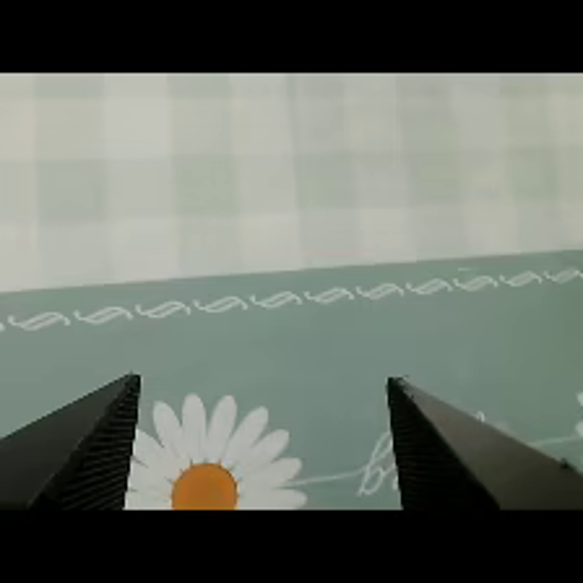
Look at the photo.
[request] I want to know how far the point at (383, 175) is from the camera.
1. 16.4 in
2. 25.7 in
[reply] 1.
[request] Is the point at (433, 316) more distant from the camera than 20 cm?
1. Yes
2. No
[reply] 1.
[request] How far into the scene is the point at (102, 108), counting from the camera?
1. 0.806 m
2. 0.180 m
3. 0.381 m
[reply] 3.
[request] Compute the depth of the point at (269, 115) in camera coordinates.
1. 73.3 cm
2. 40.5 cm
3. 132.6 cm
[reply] 2.
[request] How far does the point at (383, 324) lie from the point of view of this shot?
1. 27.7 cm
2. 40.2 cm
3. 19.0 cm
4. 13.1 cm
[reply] 2.
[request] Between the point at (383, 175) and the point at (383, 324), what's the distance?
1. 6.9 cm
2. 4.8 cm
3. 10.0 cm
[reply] 3.
